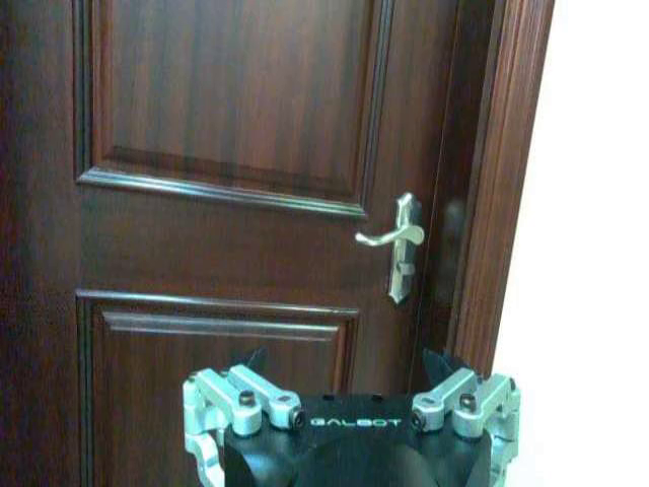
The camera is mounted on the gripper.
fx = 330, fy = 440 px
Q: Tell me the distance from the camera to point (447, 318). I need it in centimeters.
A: 55.7
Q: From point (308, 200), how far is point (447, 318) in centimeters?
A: 27.9
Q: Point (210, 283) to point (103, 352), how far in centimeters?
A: 19.4
